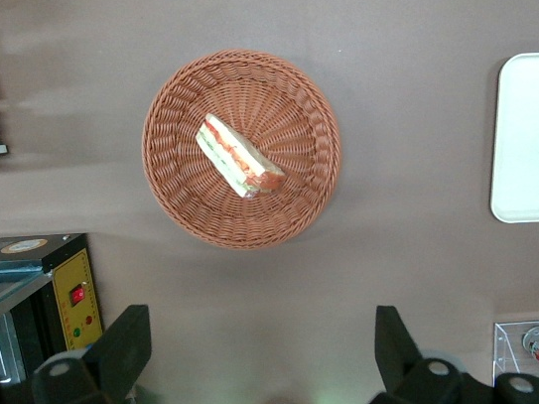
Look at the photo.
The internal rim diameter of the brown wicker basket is 10.9 in.
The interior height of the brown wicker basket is 1.7 in.
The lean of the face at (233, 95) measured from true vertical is 89°.
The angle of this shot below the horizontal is 75°.
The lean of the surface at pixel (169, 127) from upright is 36°.
